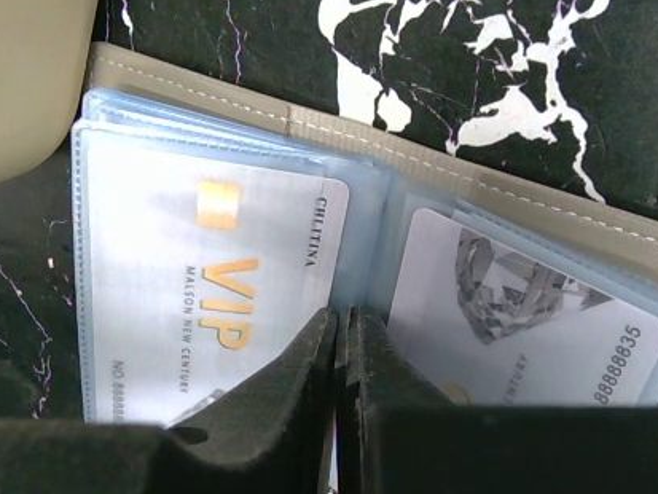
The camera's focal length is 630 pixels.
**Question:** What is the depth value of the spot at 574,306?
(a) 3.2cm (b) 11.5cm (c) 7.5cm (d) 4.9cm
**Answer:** (b) 11.5cm

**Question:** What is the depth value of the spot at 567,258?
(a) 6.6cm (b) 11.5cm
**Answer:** (b) 11.5cm

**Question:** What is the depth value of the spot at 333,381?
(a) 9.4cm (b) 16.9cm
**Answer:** (a) 9.4cm

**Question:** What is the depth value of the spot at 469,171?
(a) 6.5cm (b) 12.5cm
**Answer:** (b) 12.5cm

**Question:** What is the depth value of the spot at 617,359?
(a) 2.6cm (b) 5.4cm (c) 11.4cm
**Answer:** (c) 11.4cm

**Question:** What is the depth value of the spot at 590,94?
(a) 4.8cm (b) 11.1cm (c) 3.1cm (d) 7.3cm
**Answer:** (b) 11.1cm

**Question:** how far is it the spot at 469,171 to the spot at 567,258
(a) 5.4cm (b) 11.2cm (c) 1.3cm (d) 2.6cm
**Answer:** (d) 2.6cm

